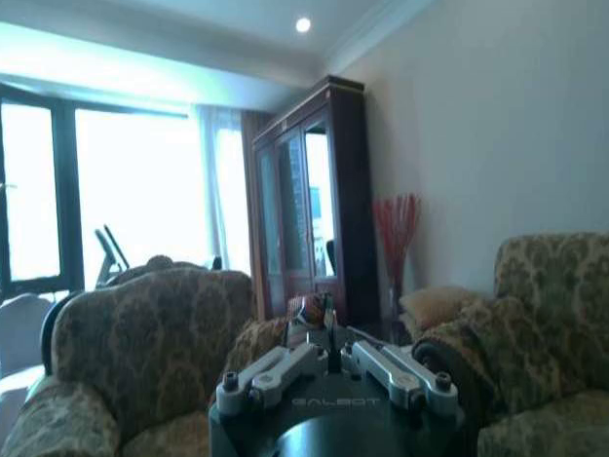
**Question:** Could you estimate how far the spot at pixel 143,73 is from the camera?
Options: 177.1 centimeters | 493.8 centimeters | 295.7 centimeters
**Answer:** 295.7 centimeters

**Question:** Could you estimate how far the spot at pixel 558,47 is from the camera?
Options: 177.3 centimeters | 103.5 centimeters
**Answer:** 177.3 centimeters

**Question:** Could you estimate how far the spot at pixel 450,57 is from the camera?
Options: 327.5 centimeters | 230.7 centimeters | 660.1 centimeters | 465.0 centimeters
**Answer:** 230.7 centimeters

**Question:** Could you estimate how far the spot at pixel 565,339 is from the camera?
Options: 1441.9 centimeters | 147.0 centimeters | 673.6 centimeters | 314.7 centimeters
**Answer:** 147.0 centimeters

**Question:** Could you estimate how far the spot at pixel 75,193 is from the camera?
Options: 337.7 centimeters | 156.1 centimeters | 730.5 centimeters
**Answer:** 337.7 centimeters

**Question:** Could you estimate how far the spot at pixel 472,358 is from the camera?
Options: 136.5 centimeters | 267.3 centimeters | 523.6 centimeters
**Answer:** 136.5 centimeters

